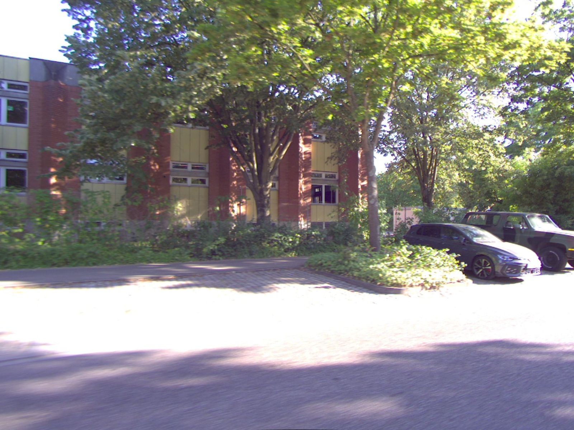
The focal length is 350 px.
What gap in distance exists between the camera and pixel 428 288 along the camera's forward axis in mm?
7868

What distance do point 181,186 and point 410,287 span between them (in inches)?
709

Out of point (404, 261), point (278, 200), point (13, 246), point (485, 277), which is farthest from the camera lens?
point (278, 200)

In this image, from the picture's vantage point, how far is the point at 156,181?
2182 cm

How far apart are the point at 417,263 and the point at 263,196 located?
34.9ft

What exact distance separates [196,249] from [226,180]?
35.3 feet

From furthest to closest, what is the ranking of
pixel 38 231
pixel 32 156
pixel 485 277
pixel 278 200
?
pixel 278 200 → pixel 32 156 → pixel 38 231 → pixel 485 277

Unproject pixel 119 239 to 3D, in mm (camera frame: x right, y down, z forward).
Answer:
(-5890, 839, 12661)

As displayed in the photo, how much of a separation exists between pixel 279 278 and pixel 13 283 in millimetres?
5685

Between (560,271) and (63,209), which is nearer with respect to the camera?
(560,271)

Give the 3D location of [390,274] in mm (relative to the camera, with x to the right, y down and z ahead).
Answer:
(2345, 1298, 7921)

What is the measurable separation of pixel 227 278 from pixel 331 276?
2647 millimetres

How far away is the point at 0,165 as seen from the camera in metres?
19.6

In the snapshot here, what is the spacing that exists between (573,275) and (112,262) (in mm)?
13711

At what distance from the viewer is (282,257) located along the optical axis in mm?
12313

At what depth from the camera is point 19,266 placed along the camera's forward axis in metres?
9.75

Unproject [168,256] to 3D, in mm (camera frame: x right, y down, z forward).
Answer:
(-3919, 1319, 11815)

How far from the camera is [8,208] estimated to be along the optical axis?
37.3 ft

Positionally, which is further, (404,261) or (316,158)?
(316,158)

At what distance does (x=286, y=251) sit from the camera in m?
13.9

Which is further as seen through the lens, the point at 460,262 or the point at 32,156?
the point at 32,156

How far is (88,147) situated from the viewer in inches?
503

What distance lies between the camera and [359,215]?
15878mm
